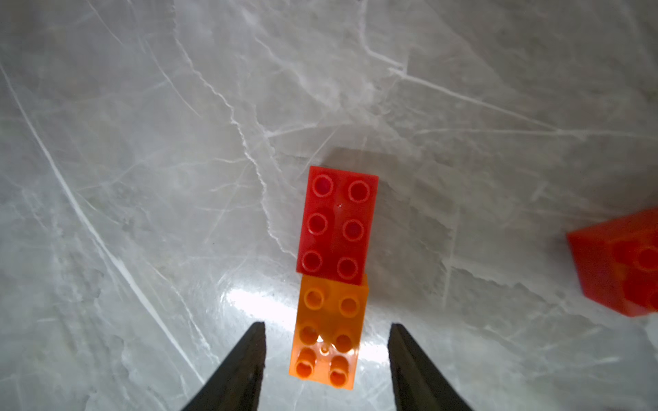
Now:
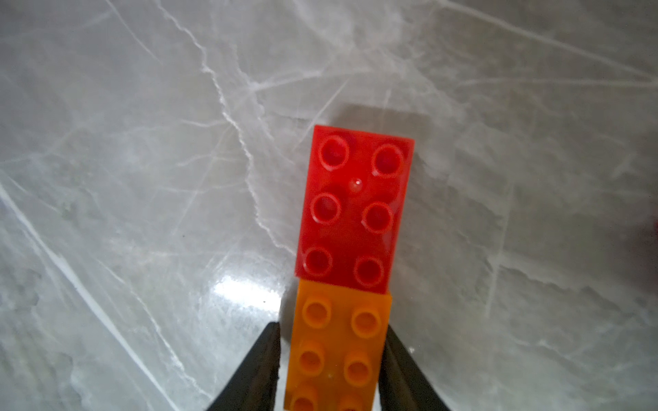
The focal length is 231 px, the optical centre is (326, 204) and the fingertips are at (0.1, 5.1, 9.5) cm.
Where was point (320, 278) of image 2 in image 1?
[314, 273]
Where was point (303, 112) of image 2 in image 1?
[303, 152]
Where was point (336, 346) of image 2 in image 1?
[328, 323]
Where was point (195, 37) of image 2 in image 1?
[226, 99]
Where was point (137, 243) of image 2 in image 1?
[178, 249]
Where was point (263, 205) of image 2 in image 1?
[273, 220]
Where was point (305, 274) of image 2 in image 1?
[303, 270]
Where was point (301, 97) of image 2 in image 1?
[302, 142]
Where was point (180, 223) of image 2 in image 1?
[211, 234]
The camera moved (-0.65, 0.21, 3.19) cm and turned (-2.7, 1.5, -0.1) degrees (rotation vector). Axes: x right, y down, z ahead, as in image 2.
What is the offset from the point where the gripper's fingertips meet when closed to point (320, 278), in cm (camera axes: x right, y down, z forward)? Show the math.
Match in image 1: (314, 273)
Lens distortion: small
With the camera's turn undone = (314, 273) rotated by (2.7, -1.5, 0.1) degrees = (308, 261)
Disparity in y = 261 - 278 = -17 px
Pixels from centre = 261 - 204 = 57 px
Depth = (focal length * move down - pixels from centre * move ahead) / disparity = (231 * 0.21 - 57 * 3.19) / (-17) = (48.51 - 181.83) / (-17) = -133.32 / (-17) = 7.8 cm
Right of the camera ~ -0.2 cm
Down from the camera ~ 2.3 cm
From the fingertips = (right, down, depth) - fingertips = (-0.2, 2.3, 7.8) - (0.1, 5.1, 9.5) = (-0.3, -2.8, -1.7) cm
Between the fingers? no
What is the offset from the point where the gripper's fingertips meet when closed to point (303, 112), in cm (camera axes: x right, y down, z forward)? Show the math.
Match in image 1: (303, 152)
Lens distortion: small
With the camera's turn undone = (303, 152) rotated by (2.7, -1.5, 0.1) degrees = (297, 140)
Disparity in y = 140 - 112 = 28 px
Pixels from centre = 140 - 204 = -64 px
Depth = (focal length * move down - pixels from centre * move ahead) / disparity = (231 * 0.21 - (-64) * 3.19) / 28 = (48.51 - (-204.16)) / 28 = 252.67 / 28 = 9.0 cm
Right of the camera ~ -0.9 cm
Down from the camera ~ -3.4 cm
From the fingertips = (right, down, depth) - fingertips = (-0.9, -3.4, 9.0) - (0.1, 5.1, 9.5) = (-1.0, -8.5, -0.5) cm
Between the fingers? no
